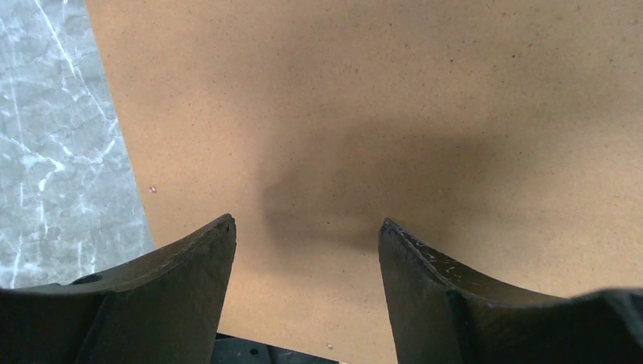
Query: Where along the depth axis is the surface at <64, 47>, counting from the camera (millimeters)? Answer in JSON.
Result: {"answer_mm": 171}
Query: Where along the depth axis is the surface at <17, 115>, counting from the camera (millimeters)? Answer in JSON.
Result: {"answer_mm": 184}
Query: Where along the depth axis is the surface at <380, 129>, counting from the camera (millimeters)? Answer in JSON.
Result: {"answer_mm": 150}
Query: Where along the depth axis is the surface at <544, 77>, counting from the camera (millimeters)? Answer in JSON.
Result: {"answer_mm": 124}
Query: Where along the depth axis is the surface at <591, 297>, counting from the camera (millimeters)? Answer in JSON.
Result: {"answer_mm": 37}
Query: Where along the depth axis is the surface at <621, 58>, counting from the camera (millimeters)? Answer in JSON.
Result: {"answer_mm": 117}
